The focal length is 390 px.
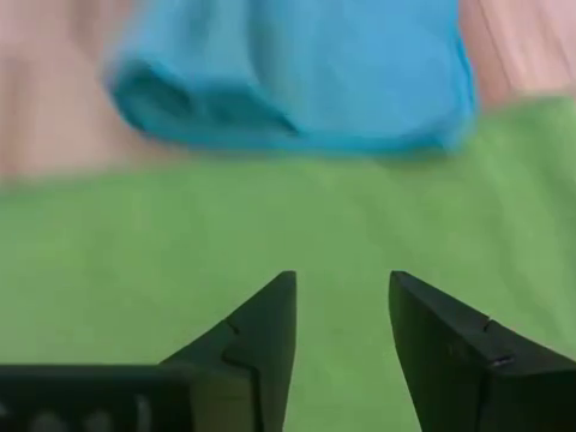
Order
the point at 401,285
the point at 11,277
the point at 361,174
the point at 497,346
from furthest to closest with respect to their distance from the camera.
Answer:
the point at 361,174 → the point at 11,277 → the point at 401,285 → the point at 497,346

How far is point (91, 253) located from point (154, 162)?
0.054 meters

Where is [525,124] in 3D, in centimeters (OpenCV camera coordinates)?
(15.0, -5.8, 23.8)

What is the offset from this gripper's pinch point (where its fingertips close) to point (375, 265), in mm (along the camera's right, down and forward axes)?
(29, 7, 91)

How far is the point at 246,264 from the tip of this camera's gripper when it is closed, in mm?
90

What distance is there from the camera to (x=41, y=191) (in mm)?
191

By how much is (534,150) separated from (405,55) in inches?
3.96

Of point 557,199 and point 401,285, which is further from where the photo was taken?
point 557,199

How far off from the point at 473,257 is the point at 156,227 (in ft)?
0.546

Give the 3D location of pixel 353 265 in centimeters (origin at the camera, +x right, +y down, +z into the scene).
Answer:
(3.4, 2.5, 19.8)

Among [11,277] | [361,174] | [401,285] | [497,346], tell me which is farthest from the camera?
[361,174]

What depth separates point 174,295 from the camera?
18.1cm

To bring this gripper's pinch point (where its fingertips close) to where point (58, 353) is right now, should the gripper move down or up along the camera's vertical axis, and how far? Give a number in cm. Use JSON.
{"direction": "down", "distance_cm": 3.9}

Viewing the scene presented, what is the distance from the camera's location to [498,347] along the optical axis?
0.062 meters

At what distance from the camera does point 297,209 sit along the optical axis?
0.672 feet

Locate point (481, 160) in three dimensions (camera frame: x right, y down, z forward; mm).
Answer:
(117, -34, 229)

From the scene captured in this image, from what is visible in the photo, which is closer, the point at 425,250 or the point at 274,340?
the point at 274,340

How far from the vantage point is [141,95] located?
21.1 centimetres

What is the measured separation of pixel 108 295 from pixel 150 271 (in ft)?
0.066

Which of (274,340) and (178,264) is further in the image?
(178,264)

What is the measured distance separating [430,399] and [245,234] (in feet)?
0.432

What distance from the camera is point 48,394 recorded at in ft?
0.120

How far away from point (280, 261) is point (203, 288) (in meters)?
0.039

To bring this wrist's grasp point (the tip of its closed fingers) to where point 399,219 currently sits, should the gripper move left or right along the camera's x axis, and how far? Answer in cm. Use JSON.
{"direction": "right", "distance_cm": 4.5}

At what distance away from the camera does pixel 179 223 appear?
19.4 centimetres

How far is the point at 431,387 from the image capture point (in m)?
0.077

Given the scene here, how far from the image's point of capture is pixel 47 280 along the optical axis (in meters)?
0.176
